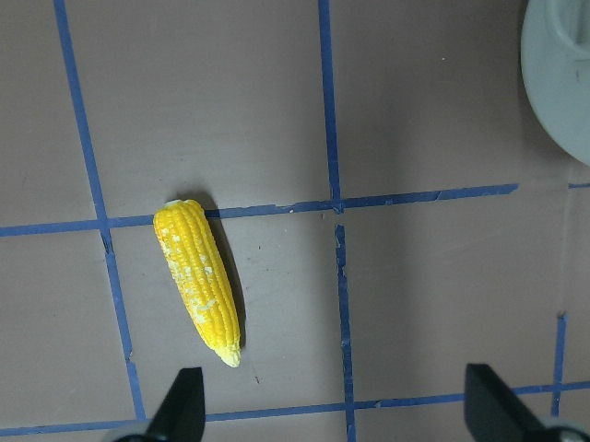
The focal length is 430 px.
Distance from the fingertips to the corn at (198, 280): twenty-eight centimetres.
